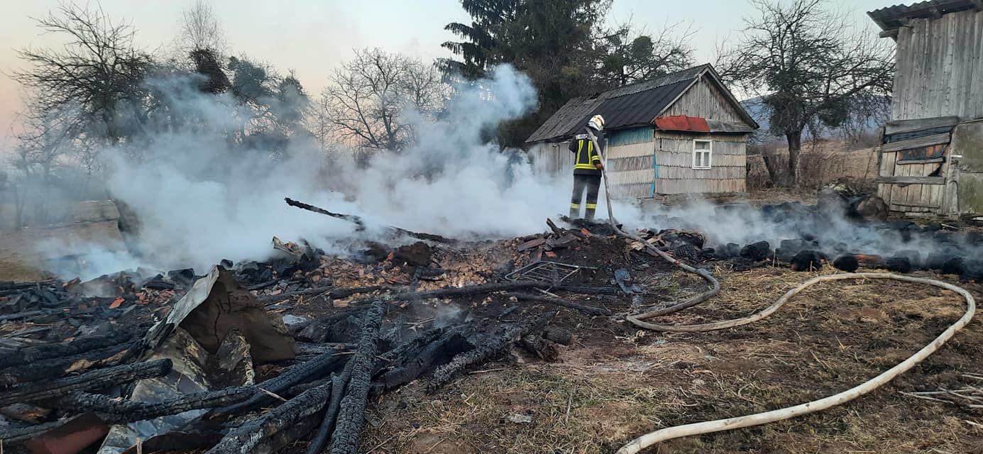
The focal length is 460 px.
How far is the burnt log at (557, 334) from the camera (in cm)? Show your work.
Edges: (543, 331), (572, 339)
Physical size ≈ 29.4 cm
Apparent size = √((572 - 543)² + (339 - 331)²) = 30 px
Distance from the camera = focal length · physical size / apparent size = 460 · 29.4 / 30 = 450.8 cm
